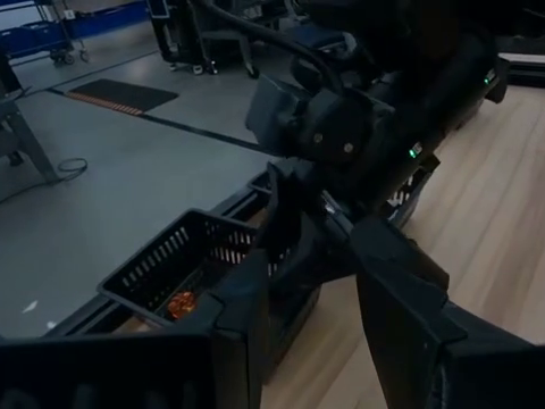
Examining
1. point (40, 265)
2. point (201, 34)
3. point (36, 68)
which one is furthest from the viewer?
point (36, 68)

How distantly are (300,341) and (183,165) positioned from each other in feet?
7.09

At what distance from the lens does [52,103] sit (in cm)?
378.0

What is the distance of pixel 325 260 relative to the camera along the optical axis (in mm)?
215

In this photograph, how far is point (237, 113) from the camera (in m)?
2.93

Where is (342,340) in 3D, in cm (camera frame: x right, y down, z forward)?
(5.3, 10.3, 27.4)

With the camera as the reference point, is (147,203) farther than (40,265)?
Yes

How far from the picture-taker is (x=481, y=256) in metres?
0.32

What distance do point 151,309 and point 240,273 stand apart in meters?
0.26

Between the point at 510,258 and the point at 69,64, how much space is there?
5.64m

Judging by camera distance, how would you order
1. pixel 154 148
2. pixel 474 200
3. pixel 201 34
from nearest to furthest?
pixel 474 200 < pixel 154 148 < pixel 201 34

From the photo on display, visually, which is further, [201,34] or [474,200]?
[201,34]

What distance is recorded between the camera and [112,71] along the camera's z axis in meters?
4.51

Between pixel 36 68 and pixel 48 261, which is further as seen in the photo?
pixel 36 68

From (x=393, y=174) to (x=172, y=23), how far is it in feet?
13.84

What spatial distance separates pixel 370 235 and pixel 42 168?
2.70 m

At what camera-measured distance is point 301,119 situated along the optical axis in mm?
179

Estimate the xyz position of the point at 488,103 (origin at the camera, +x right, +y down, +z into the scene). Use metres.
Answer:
(0.344, -0.160, 0.560)

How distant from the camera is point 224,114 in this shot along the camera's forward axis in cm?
294.4

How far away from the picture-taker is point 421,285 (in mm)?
81

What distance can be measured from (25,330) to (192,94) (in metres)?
2.50

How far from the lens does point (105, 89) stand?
393.5 centimetres

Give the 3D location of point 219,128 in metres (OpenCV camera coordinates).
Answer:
(-0.379, -0.550, 2.722)
